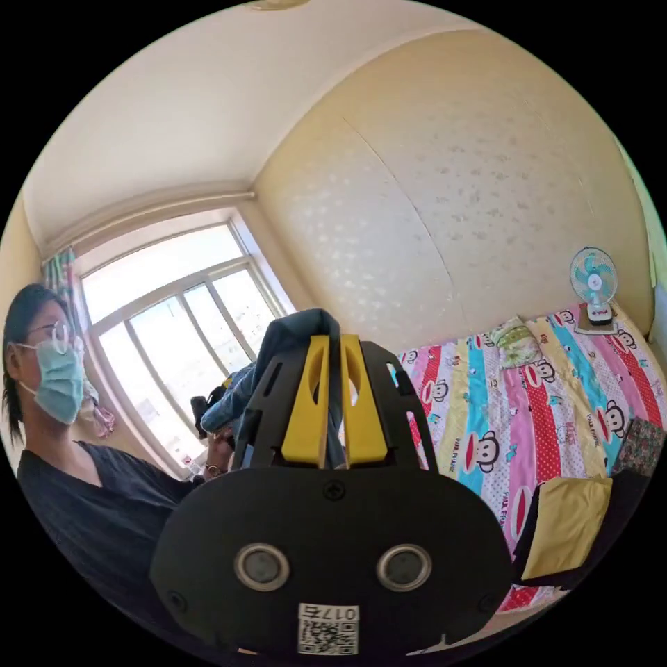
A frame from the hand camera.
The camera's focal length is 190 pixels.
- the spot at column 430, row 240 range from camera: 1.259 meters.
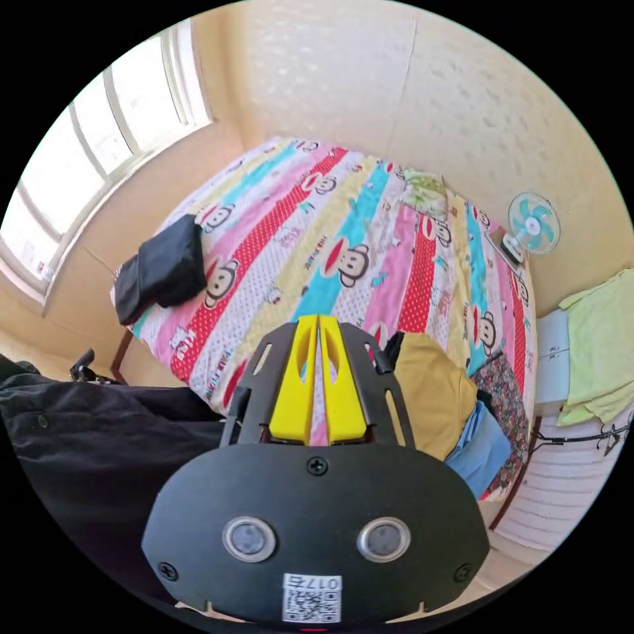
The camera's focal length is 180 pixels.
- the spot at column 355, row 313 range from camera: 0.634 meters.
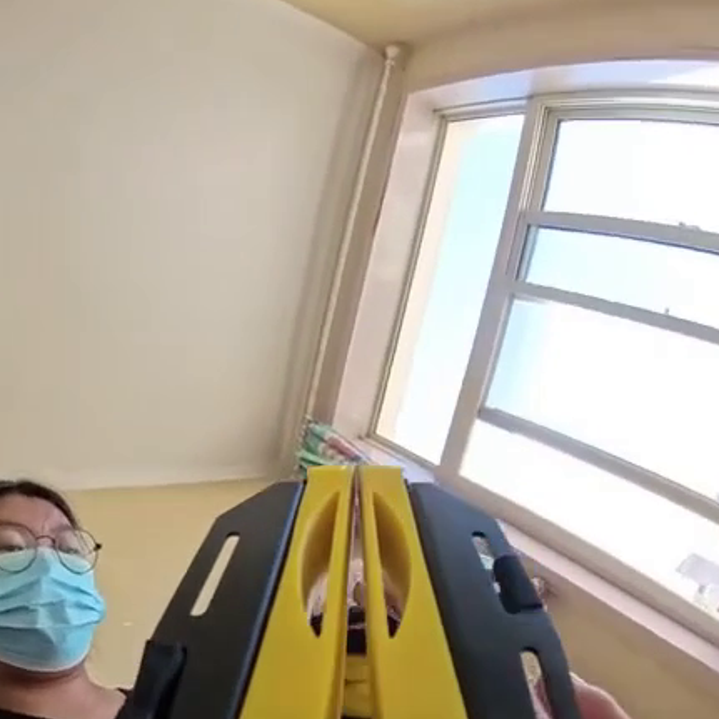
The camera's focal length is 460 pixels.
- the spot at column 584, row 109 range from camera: 1.791 meters.
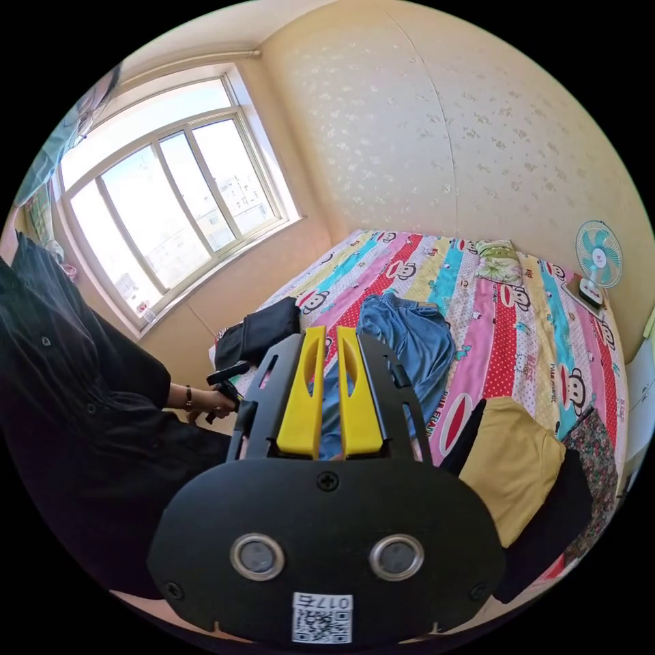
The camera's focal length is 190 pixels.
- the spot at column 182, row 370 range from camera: 1.392 meters.
